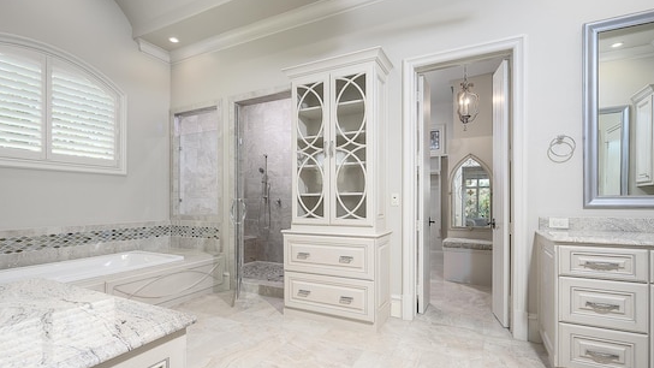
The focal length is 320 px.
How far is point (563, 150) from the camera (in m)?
2.320
